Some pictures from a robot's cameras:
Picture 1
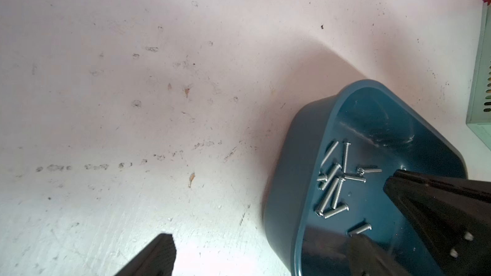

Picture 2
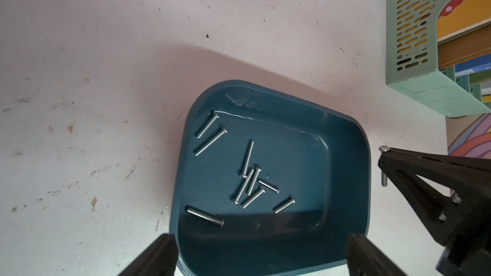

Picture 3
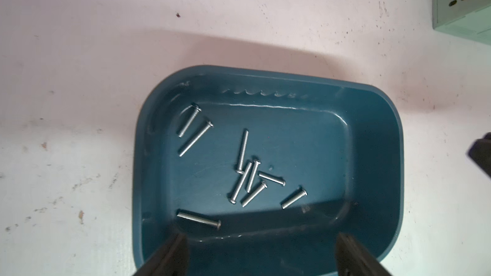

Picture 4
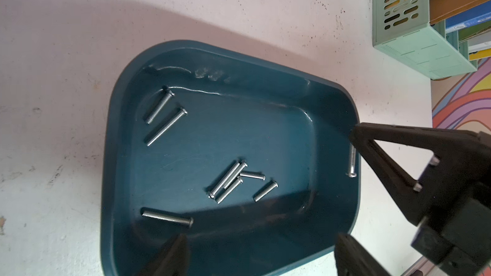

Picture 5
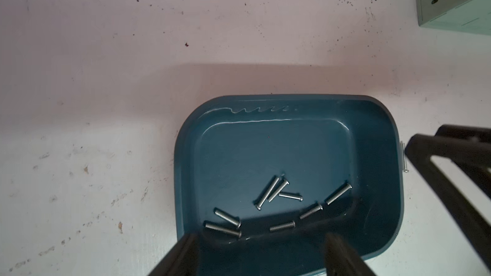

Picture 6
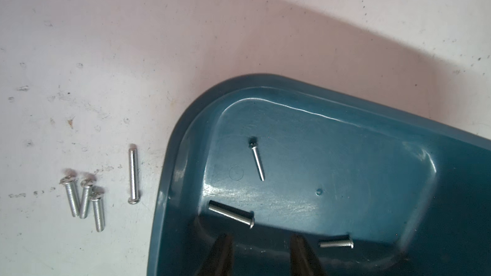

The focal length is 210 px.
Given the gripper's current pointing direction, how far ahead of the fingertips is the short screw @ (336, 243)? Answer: 7.3cm
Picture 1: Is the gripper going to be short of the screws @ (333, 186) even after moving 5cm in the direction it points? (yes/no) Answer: yes
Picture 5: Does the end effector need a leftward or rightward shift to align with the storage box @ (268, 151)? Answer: right
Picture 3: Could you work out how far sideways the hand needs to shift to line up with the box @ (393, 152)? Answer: right 14.2cm
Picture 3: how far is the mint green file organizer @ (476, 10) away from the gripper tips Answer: 40.8cm
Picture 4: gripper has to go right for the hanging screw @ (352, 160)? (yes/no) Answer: yes
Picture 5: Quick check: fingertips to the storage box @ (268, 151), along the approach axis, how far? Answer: 15.7cm
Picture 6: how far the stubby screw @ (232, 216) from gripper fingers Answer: 10.0cm
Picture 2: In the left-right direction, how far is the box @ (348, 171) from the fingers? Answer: right 12.8cm
